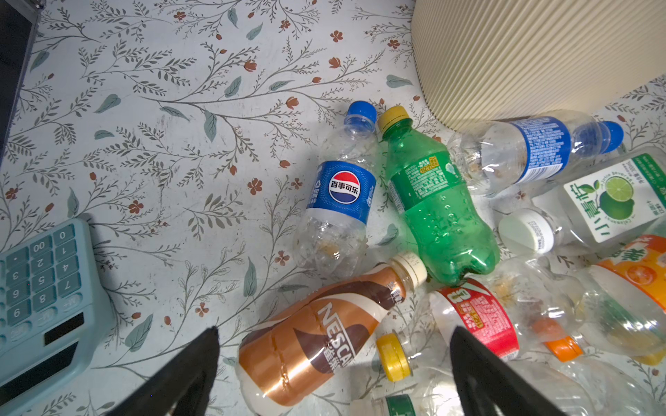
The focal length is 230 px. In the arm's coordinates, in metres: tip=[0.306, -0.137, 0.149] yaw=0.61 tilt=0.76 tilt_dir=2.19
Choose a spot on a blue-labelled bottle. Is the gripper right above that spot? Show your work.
Blue-labelled bottle: pixel (329, 239)
Where the gripper would land: (332, 317)
Gap right in the picture ≈ -0.001 m
Gap up in the picture ≈ 0.052 m
Picture right, in the arm's axes = (cos(yaw), sin(yaw)) = (cos(0.61), sin(0.61)) = (0.820, 0.573)
Picture up, in the arm's axes = (-sin(yaw), cos(yaw)) = (-0.573, 0.820)
Move = gap right × picture right + gap up × picture up = -0.001 × (0.820, 0.573) + 0.052 × (-0.573, 0.820) = (-0.031, 0.042) m
Goal = tip + move = (0.306, -0.137) + (-0.031, 0.042) = (0.275, -0.095) m
Length of the move = √((-0.031)² + 0.042²) = 0.052 m
Lined up (within 0.02 m)? 0.052 ≥ 0.02, so no
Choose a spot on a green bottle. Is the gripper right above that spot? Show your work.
Green bottle: pixel (459, 249)
Where the gripper would land: (332, 317)
Gap right in the picture ≈ 0.100 m
Gap up in the picture ≈ 0.045 m
Picture right, in the arm's axes = (cos(yaw), sin(yaw)) = (cos(0.61), sin(0.61)) = (0.820, 0.573)
Picture up, in the arm's axes = (-sin(yaw), cos(yaw)) = (-0.573, 0.820)
Move = gap right × picture right + gap up × picture up = 0.100 × (0.820, 0.573) + 0.045 × (-0.573, 0.820) = (0.056, 0.094) m
Goal = tip + move = (0.306, -0.137) + (0.056, 0.094) = (0.362, -0.043) m
Length of the move = √(0.056² + 0.094²) = 0.109 m
Lined up (within 0.02 m)? 0.109 ≥ 0.02, so no
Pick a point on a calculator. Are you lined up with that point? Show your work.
Calculator: pixel (56, 314)
Where the gripper would land: (332, 317)
Gap right in the picture ≈ -0.238 m
Gap up in the picture ≈ -0.001 m
Picture right, in the arm's axes = (cos(yaw), sin(yaw)) = (cos(0.61), sin(0.61)) = (0.820, 0.573)
Picture up, in the arm's axes = (-sin(yaw), cos(yaw)) = (-0.573, 0.820)
Move = gap right × picture right + gap up × picture up = -0.238 × (0.820, 0.573) + (-0.001) × (-0.573, 0.820) = (-0.195, -0.137) m
Goal = tip + move = (0.306, -0.137) + (-0.195, -0.137) = (0.111, -0.274) m
Length of the move = √((-0.195)² + (-0.137)²) = 0.238 m
Lined up (within 0.02 m)? 0.238 ≥ 0.02, so no
